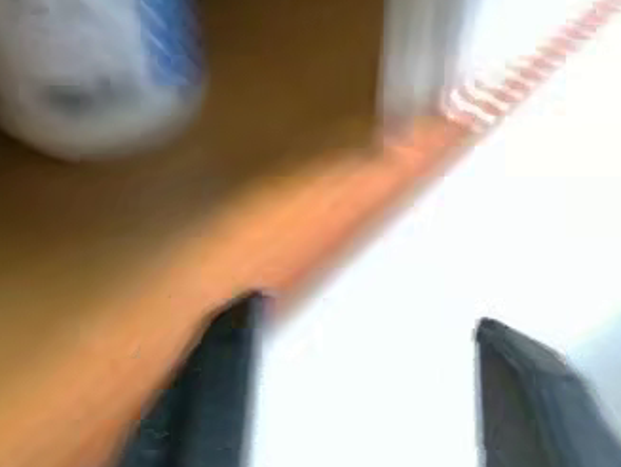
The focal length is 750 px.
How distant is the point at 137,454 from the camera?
0.242 feet

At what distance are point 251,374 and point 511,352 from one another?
33mm

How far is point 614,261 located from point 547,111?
0.207ft

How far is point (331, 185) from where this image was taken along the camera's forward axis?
0.615ft

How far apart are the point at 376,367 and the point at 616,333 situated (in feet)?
0.19

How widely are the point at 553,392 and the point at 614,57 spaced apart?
0.662 feet

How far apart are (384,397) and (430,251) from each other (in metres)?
0.05

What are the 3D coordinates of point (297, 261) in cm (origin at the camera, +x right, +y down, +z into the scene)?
(-0.3, 0.7, 18.1)

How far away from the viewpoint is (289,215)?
0.597ft

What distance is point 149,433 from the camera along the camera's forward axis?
0.08m

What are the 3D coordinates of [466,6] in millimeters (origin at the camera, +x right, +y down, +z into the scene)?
(40, -58, 194)

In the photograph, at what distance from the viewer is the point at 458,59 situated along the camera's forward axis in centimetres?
20.6

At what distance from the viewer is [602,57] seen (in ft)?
0.84

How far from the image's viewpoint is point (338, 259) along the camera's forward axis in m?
0.20

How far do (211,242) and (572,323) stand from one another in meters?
0.09

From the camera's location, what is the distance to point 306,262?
0.18m

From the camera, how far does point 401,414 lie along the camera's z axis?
0.16 m

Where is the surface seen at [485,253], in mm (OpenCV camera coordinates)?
(46, 5, 196)
